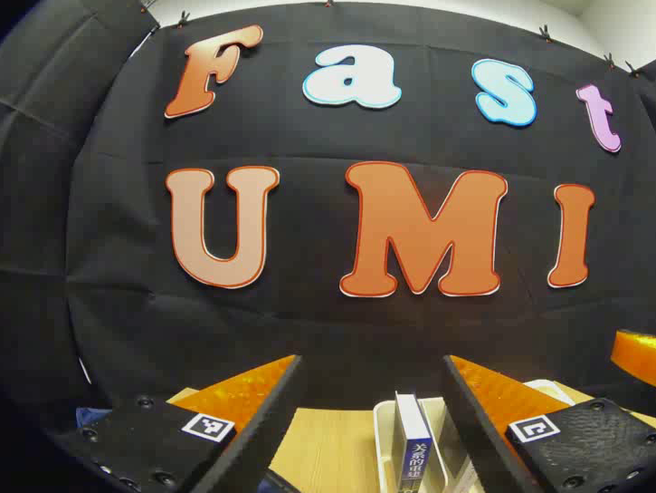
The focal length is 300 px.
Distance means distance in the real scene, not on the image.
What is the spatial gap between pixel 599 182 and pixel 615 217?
0.472 ft

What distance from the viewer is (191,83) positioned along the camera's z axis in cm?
63.5

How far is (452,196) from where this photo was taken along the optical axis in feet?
1.930

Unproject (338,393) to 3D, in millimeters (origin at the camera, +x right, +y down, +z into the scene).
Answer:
(14, 453, 693)

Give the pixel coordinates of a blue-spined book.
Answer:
(412, 449)

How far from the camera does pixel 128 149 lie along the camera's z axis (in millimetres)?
643

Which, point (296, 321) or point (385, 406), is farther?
point (296, 321)

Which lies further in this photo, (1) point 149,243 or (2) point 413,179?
(1) point 149,243

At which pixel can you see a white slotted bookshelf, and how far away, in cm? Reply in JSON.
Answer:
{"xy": [387, 421], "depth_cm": 44.5}

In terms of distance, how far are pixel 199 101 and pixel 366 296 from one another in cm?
71.6

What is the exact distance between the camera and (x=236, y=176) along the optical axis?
25.31 inches

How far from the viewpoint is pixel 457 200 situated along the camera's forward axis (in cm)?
58.8

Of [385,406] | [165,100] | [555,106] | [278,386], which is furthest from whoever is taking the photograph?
[165,100]

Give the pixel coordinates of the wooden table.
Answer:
(337, 453)

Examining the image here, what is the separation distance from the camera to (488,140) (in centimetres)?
57.2

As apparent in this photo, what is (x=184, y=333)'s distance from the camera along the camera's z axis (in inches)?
28.19

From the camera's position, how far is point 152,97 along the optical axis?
64.9 centimetres

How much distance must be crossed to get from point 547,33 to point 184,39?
1217 millimetres

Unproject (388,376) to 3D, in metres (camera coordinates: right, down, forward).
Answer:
(0.143, 0.385, 0.669)

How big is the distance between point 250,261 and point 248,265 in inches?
0.53
